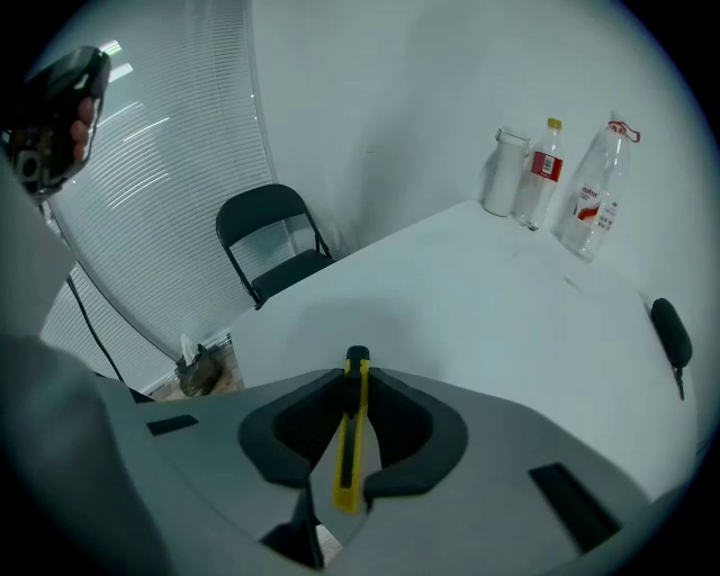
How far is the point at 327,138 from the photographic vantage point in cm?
68.6

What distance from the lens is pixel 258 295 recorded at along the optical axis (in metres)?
0.750

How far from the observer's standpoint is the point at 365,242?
0.963 meters

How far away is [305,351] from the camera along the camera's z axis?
0.484 feet

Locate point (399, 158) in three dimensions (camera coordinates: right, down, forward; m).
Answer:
(0.139, -0.447, 0.506)

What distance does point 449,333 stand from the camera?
0.479 ft

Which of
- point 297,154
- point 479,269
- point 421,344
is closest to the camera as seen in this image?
point 421,344

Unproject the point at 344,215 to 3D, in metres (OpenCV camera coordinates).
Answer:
(-0.092, -0.419, 0.969)

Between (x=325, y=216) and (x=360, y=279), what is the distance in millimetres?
1003

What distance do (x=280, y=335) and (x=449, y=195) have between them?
1.876 ft

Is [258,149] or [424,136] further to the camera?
[258,149]

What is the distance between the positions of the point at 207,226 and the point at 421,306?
104.3 centimetres

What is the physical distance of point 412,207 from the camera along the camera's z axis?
59.3 cm

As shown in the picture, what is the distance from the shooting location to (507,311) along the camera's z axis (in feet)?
0.498

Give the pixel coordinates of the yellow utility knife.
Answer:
(350, 449)

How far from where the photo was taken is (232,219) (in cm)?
64.6

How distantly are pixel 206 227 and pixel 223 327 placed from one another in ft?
2.365

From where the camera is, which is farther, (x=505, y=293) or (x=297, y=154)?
(x=297, y=154)
